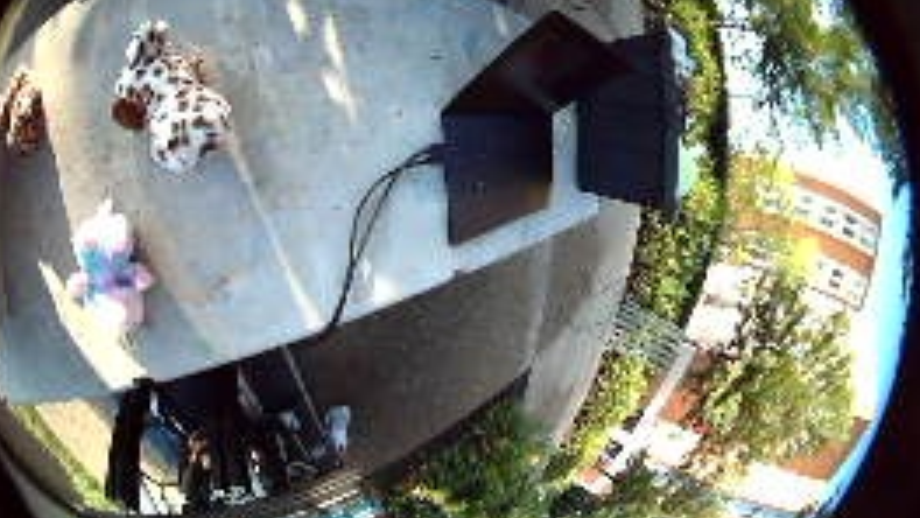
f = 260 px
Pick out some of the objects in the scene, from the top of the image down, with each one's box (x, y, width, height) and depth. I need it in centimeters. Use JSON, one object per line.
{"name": "black laptop", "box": [441, 10, 189, 235], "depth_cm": 49.5}
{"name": "black cable", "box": [315, 144, 126, 196], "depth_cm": 39.9}

